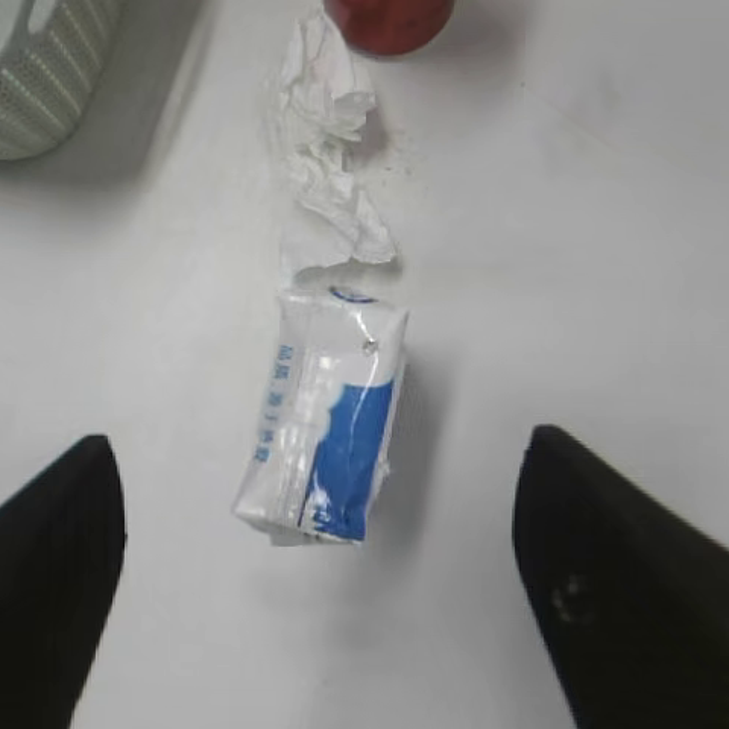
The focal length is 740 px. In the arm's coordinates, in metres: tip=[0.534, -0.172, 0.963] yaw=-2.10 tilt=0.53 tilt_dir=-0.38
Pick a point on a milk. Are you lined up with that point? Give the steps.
Milk: at (324, 418)
Spot straight below the gripper: (342, 459)
Offset right in the image ≈ -0.004 m
Offset up in the image ≈ 0.011 m
Image right, in the arm's axes = (cos(yaw), sin(yaw)) = (cos(-2.10), sin(-2.10)) = (-0.505, -0.863)
Image up, in the arm's axes = (-sin(yaw), cos(yaw)) = (0.863, -0.505)
Move = offset right * image right + offset up * image up = -0.004 * (-0.505, -0.863) + 0.011 * (0.863, -0.505) = (0.012, -0.002) m
Target = tip + move = (0.534, -0.172) + (0.012, -0.002) = (0.546, -0.174) m
Distance to move = sqrt(0.012^2 + (-0.002)^2) = 0.012 m
Lined up (within 0.02 m)? 0.012 < 0.02, so yes
